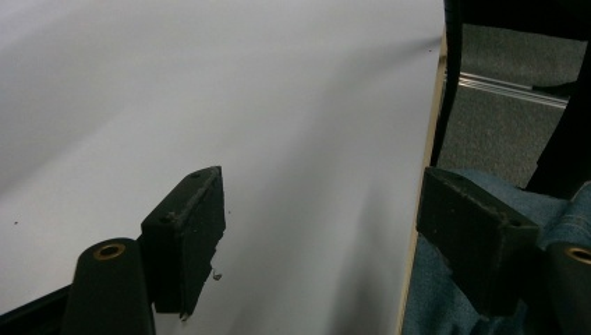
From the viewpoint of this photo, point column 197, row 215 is 0.07 m away.
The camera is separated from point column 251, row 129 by 0.18 m.
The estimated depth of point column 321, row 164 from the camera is 0.16 m.
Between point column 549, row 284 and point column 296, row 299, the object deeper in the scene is point column 296, row 299.
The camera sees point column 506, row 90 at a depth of 1.17 m.
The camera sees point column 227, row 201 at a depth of 0.15 m.
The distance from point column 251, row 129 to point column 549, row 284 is 0.15 m.
